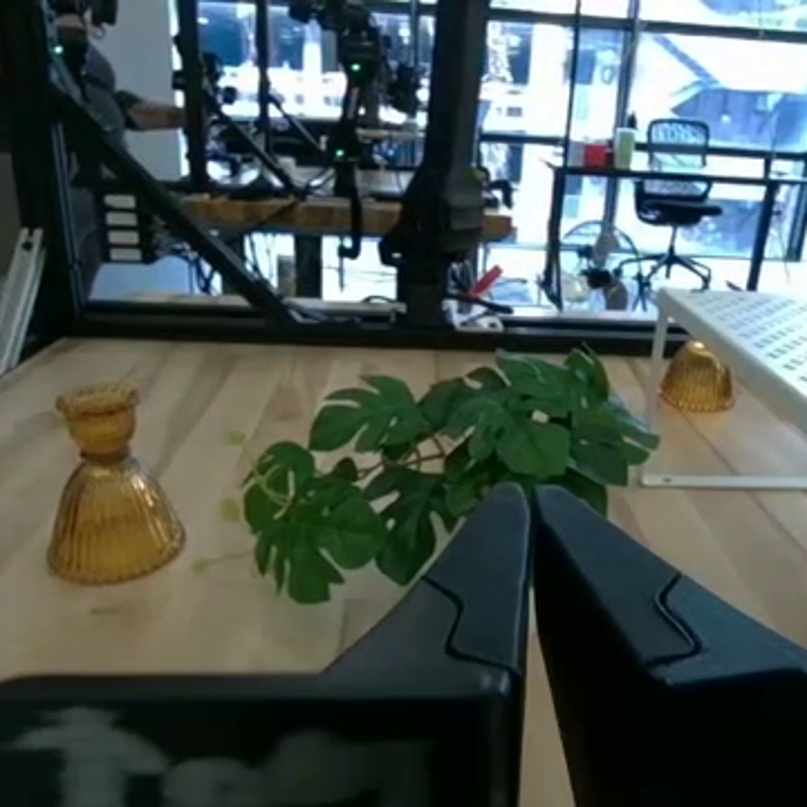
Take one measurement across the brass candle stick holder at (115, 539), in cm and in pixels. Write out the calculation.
Real size ≈ 10.1 cm
Opposite edges: (115, 384), (115, 581)
Size in the image = 581 - 384 = 197 px
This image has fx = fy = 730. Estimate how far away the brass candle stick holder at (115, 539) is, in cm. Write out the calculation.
Depth = focal length · real size / size in the image = 730 · 10.1 / 197 = 37.4 cm
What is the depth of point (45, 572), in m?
0.375
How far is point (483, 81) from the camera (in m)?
0.677
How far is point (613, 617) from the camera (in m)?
0.068
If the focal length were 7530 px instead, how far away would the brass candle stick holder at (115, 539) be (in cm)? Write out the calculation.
Depth = focal length · real size / size in the image = 7530 · 10.1 / 197 = 386.1 cm
